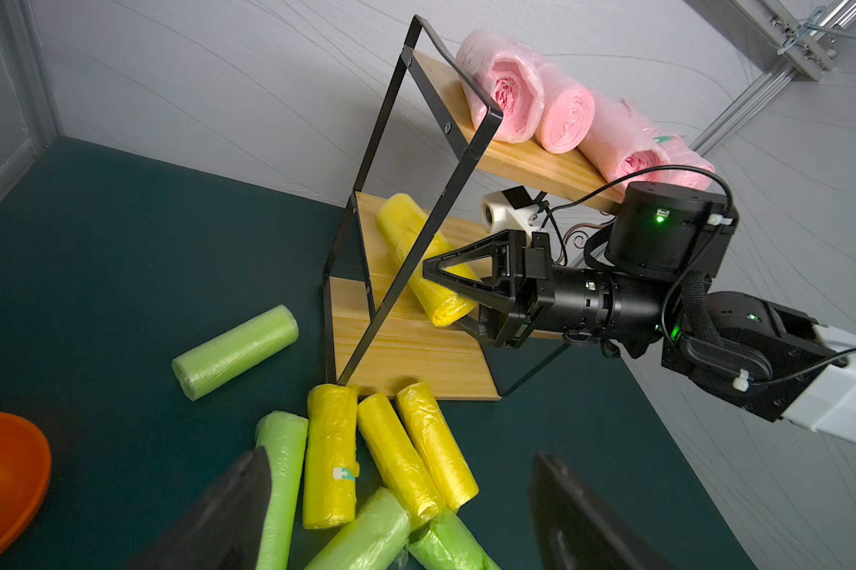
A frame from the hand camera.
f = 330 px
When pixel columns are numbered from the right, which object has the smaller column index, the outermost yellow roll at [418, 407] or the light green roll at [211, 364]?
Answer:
the outermost yellow roll
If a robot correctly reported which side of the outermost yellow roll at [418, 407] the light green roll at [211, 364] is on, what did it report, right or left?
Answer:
left
